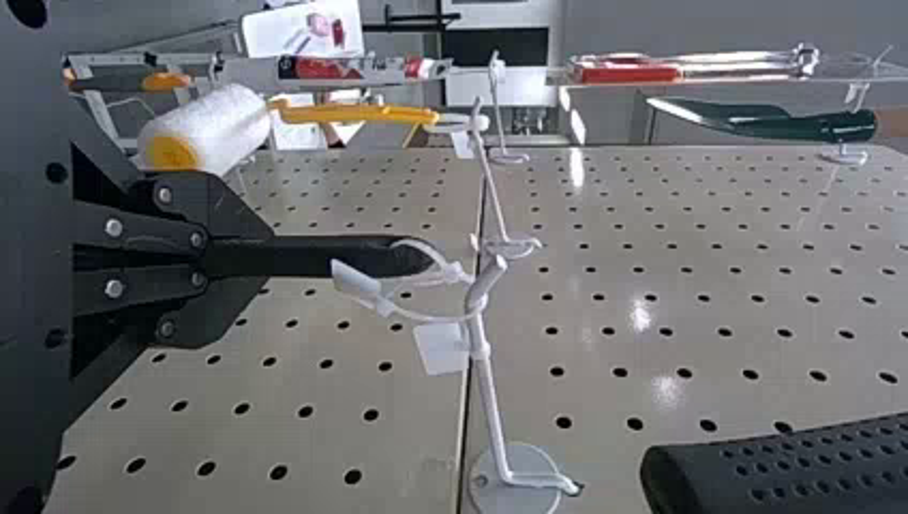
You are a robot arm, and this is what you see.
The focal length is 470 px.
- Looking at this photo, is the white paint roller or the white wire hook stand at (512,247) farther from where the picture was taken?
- The white wire hook stand.
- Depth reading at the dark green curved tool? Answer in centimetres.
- Approximately 25.6 cm.
